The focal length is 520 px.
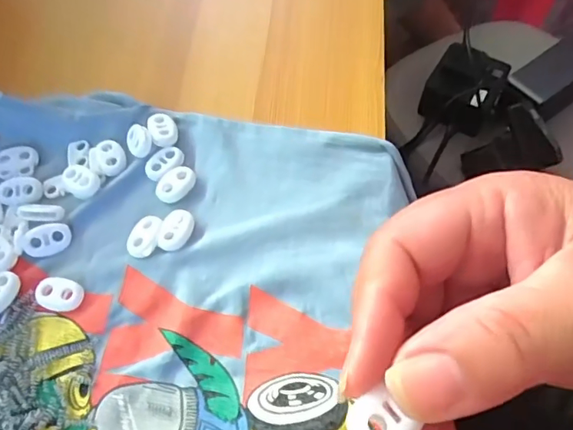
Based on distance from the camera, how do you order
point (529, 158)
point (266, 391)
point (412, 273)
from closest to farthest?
point (412, 273) < point (266, 391) < point (529, 158)

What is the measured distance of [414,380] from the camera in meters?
0.12

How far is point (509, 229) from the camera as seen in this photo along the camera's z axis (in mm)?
140

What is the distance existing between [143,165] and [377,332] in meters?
0.19

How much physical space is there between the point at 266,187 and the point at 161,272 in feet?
0.22

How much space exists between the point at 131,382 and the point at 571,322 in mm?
176

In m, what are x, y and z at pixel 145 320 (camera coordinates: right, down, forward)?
(-0.065, 0.048, 0.238)

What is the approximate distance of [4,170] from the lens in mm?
279

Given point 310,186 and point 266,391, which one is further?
point 310,186

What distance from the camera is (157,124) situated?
28.4 centimetres

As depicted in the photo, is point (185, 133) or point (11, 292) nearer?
point (11, 292)

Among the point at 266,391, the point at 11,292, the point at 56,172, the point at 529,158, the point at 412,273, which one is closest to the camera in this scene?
the point at 412,273

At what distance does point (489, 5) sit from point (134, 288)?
79.4cm

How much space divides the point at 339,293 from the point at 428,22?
73.9 cm

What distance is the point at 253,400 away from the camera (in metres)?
0.21

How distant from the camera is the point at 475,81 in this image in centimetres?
55.8

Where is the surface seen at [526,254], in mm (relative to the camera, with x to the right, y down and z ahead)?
(64, 10, 137)

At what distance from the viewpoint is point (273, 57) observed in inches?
13.95

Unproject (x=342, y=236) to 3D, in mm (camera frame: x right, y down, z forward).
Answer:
(27, 11, 250)

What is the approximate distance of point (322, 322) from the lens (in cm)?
23.3

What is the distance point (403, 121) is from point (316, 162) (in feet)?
1.17

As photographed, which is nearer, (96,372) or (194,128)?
(96,372)

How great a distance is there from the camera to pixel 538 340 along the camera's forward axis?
117 mm
